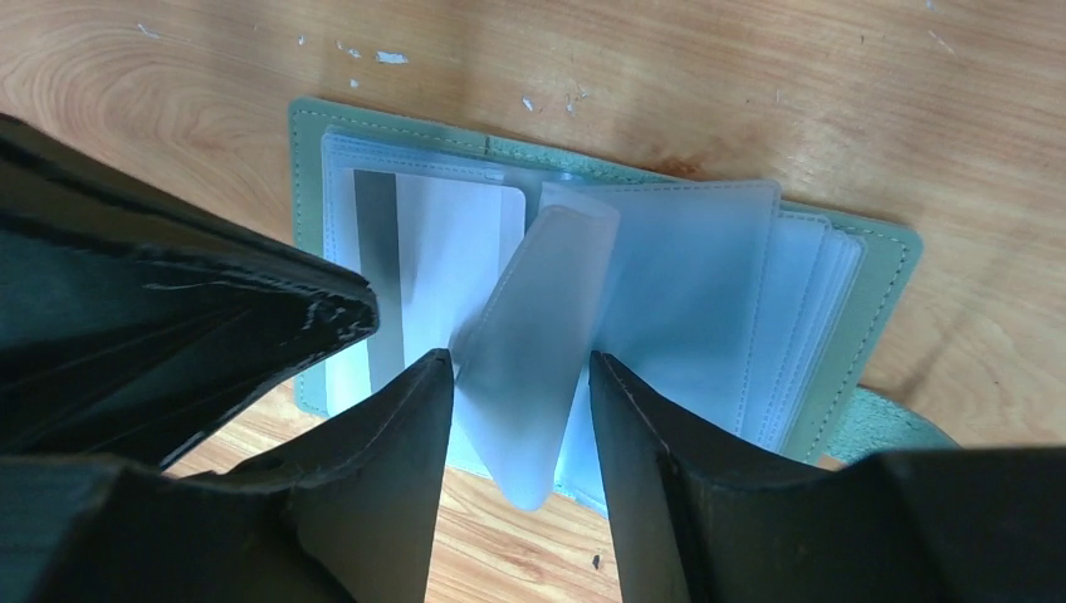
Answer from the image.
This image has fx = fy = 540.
Question: Can you estimate how wide the frosted sleeve actually is (cm)?
Answer: 3.6

Question: In this picture, how far from the camera is the frosted sleeve (cm)?
Answer: 14.1

